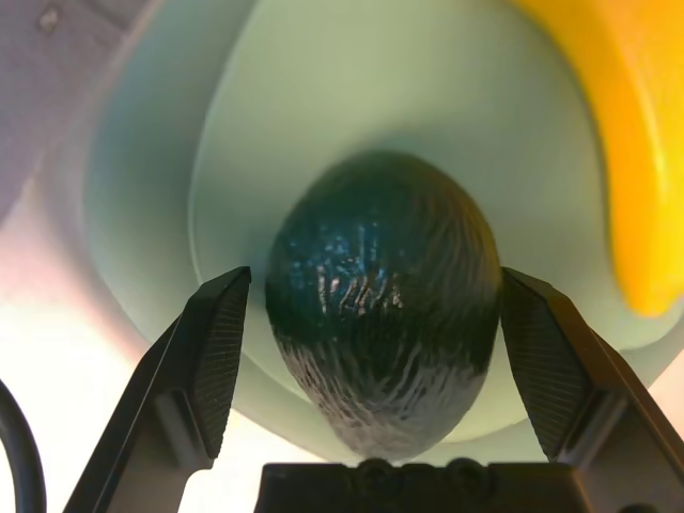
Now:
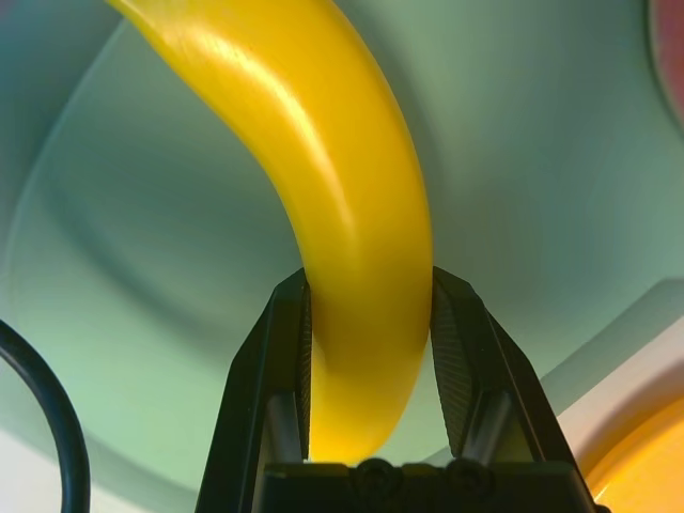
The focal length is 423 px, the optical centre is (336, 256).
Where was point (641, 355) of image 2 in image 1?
out of view
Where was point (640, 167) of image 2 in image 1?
out of view
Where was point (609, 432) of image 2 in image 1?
out of view
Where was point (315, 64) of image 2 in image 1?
out of view
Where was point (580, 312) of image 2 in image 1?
out of view
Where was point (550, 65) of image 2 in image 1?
out of view
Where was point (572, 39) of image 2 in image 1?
out of view
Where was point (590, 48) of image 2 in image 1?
out of view
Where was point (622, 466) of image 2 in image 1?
out of view
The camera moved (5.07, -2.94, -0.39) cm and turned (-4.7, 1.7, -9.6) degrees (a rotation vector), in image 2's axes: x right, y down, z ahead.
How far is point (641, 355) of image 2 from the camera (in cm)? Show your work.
Match in image 1: out of view, so can't triangulate
Estimated depth ≈ 16.7 cm
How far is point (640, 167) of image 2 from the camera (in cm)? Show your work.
Match in image 1: out of view, so can't triangulate
Estimated depth ≈ 14.3 cm
